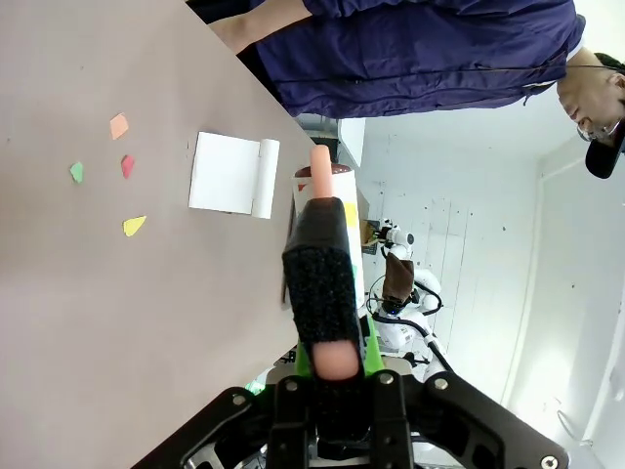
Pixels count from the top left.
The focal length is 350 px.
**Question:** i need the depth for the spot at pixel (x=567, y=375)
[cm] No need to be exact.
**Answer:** The range from the camera to the spot at pixel (x=567, y=375) is 224 centimeters.

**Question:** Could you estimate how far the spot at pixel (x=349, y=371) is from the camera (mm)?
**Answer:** The range from the camera to the spot at pixel (x=349, y=371) is 103 millimeters.

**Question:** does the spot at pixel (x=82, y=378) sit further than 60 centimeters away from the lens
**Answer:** No.

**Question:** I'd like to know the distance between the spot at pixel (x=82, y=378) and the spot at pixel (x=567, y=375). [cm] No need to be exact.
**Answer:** Going straight from the spot at pixel (x=82, y=378) to the spot at pixel (x=567, y=375) covers 310 centimeters.

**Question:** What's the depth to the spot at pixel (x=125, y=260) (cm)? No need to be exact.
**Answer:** The spot at pixel (x=125, y=260) has a depth from the camera of 34 centimeters.

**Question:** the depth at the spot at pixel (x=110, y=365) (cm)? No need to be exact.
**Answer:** Along the camera's viewing axis, the spot at pixel (x=110, y=365) is 32 centimeters out.

